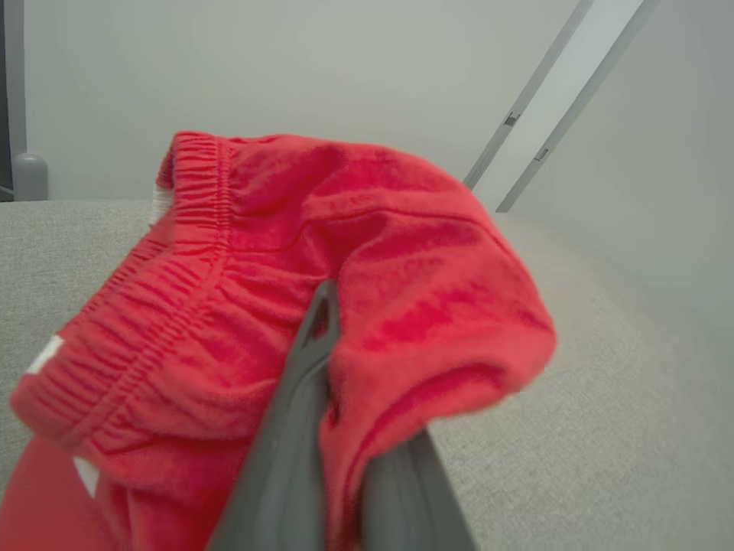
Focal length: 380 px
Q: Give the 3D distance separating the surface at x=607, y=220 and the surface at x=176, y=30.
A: 0.883 meters.
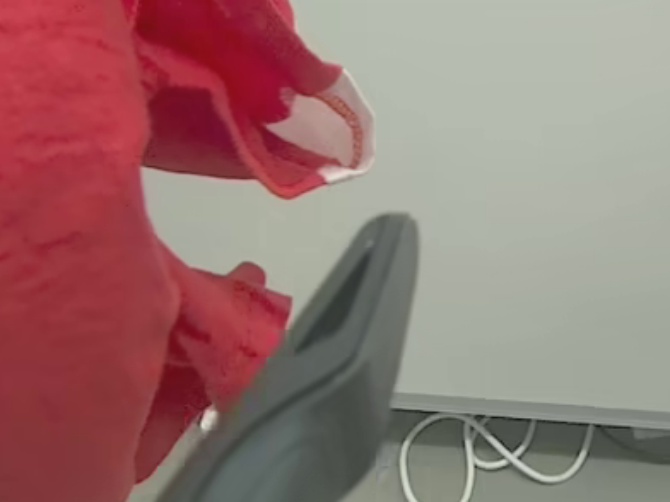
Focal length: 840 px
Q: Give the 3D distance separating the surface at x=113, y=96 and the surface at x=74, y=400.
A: 0.054 meters.
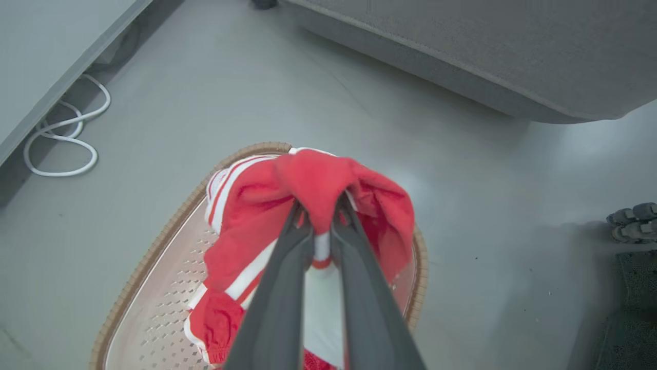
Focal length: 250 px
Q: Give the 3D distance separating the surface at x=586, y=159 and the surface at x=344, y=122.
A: 0.420 meters.
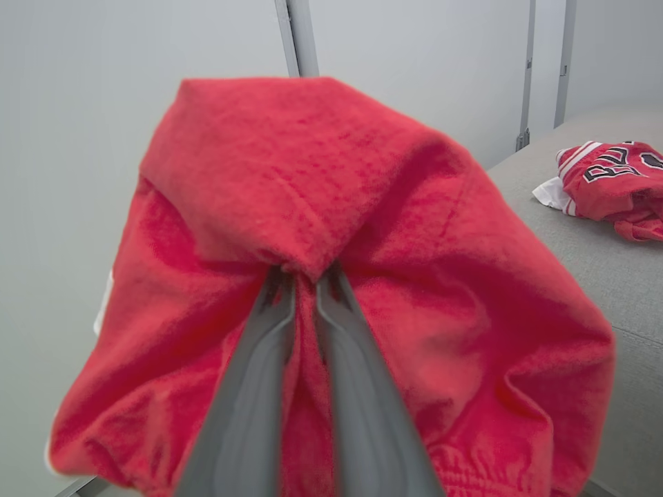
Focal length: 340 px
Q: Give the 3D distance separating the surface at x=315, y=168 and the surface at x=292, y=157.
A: 0.006 meters.
